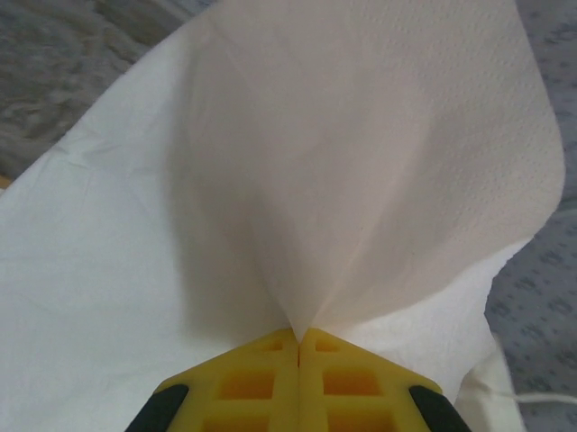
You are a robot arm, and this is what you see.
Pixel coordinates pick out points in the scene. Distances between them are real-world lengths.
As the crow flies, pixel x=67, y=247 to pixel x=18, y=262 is 0.024 metres.
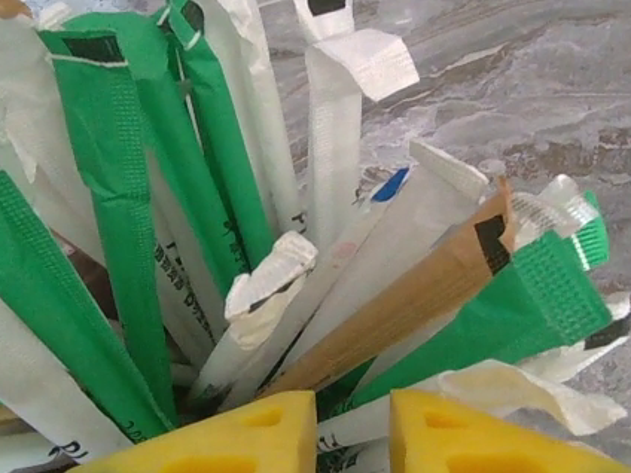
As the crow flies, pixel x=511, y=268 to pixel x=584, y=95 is 0.364 metres.
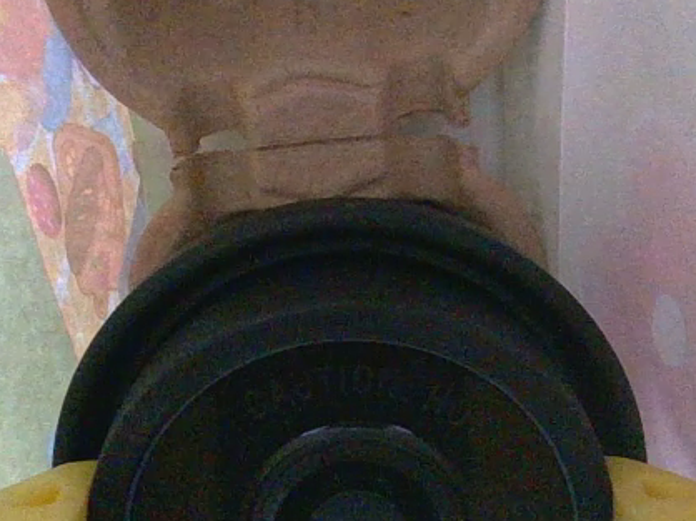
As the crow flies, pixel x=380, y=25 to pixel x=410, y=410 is 0.061 metres.
